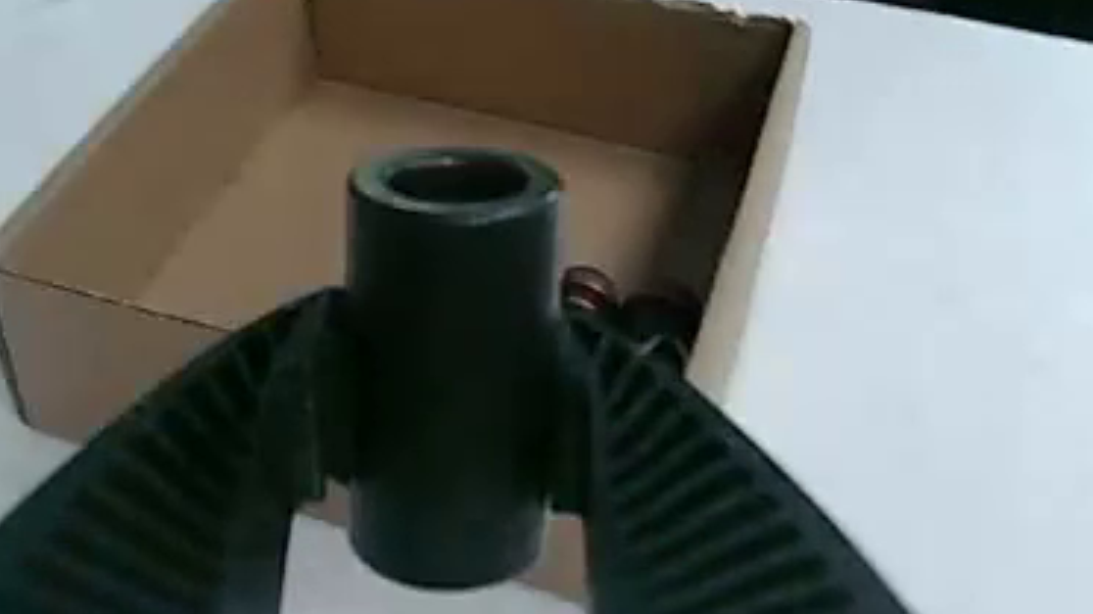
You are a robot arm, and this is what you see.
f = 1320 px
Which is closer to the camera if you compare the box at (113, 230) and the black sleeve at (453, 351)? the black sleeve
